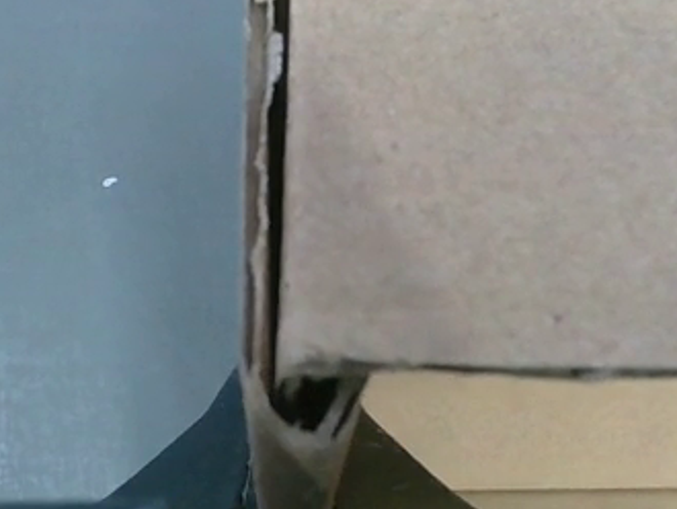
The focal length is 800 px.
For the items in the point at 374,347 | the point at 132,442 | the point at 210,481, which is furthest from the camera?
the point at 132,442

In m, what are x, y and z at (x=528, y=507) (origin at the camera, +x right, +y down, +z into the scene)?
(0.051, 0.068, 0.218)

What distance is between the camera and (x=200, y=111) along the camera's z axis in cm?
23.0

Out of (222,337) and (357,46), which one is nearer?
(357,46)

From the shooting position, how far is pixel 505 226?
0.224 ft

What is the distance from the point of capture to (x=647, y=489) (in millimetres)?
220

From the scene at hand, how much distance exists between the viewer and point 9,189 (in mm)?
222

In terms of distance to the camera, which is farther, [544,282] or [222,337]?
[222,337]

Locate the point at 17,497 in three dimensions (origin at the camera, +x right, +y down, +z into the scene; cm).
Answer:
(-8.8, 6.6, 21.2)

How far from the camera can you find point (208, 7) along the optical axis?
0.234 metres

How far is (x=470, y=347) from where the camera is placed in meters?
0.064

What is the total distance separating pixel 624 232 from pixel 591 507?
172 mm

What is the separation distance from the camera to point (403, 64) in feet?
0.241

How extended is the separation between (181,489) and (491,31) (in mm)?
55

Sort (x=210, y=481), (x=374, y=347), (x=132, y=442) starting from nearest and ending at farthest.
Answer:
1. (x=374, y=347)
2. (x=210, y=481)
3. (x=132, y=442)

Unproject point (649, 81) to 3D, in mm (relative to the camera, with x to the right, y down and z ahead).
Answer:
(28, -16, 74)

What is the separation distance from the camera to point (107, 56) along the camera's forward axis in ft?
0.751

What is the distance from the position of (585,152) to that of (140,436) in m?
0.175

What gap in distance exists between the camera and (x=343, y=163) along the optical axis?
70 mm

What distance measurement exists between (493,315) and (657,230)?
0.053ft

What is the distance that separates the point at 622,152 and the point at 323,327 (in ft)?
0.100

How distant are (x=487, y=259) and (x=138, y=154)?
0.176 m

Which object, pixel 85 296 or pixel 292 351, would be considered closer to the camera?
pixel 292 351
